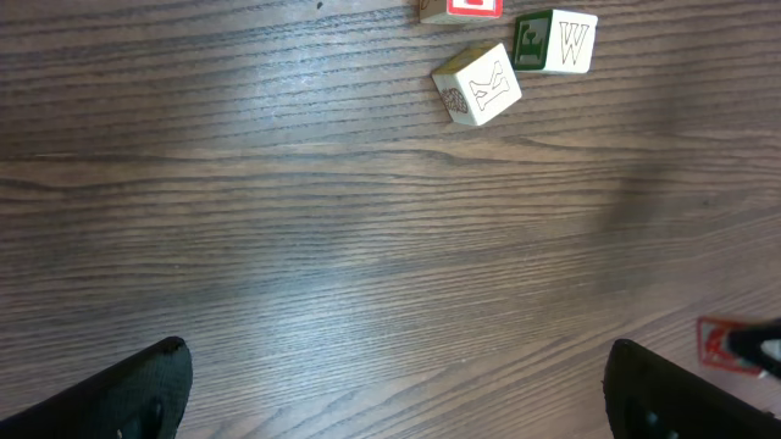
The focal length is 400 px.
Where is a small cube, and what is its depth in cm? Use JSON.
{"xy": [476, 81], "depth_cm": 19.5}
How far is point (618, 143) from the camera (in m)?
0.281
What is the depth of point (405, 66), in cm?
21.0
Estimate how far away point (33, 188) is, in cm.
16.9
